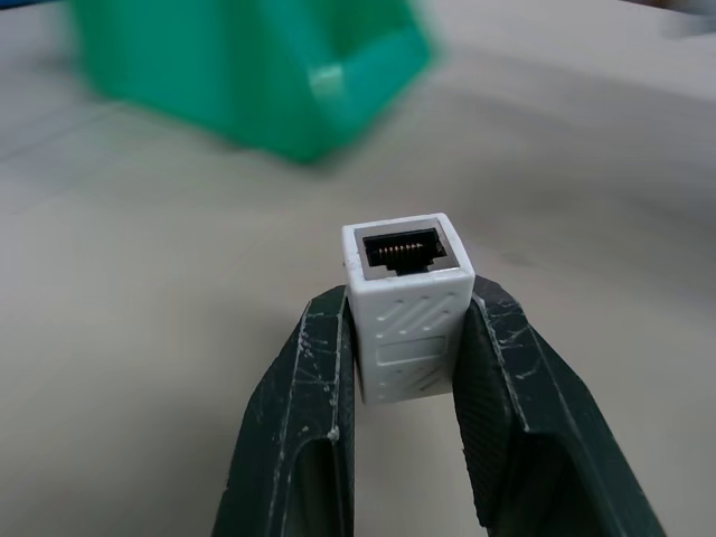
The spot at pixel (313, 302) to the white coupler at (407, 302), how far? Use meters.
approximately 0.018 m
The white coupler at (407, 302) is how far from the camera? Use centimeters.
approximately 7.6 cm
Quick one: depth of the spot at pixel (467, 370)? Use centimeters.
approximately 7.7 cm
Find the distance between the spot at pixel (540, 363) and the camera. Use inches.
approximately 2.5 in
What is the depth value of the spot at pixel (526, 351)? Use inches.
approximately 2.6 in
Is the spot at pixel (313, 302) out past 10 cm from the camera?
no
